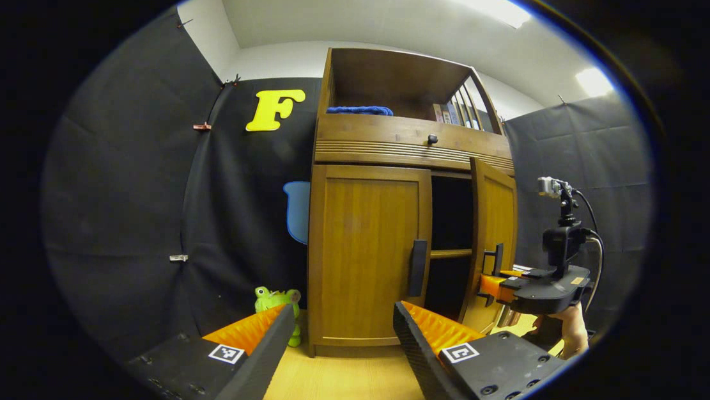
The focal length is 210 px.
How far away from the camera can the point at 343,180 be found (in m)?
0.457

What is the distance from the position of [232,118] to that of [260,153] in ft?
1.035

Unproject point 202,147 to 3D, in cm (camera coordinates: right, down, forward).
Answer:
(-74.8, -31.0, 77.8)

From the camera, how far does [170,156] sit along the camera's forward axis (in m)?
0.573

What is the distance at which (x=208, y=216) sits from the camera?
2.538 ft

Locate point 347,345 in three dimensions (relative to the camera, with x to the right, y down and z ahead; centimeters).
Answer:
(-1.0, 44.0, 41.6)

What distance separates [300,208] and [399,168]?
0.549 m

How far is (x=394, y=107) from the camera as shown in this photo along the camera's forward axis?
2.984 ft

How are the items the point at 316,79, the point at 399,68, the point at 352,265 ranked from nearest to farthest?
the point at 352,265, the point at 399,68, the point at 316,79

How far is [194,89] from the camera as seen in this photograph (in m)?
0.628

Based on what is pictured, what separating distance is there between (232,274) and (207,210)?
36.4 centimetres

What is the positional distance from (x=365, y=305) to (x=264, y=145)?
87.1cm

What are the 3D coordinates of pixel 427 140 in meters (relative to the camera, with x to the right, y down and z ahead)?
(0.187, -0.172, 0.479)

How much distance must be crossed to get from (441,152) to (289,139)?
0.712m

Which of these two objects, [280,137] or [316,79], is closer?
[280,137]

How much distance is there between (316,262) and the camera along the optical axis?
0.430 meters

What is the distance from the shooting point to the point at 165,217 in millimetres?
559

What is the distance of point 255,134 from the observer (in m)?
0.883

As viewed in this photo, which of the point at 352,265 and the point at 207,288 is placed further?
the point at 207,288

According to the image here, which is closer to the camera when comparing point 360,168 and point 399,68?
point 360,168

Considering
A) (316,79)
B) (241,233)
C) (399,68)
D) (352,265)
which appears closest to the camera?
(352,265)

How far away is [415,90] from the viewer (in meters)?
0.826

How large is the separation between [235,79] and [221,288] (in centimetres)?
140.9
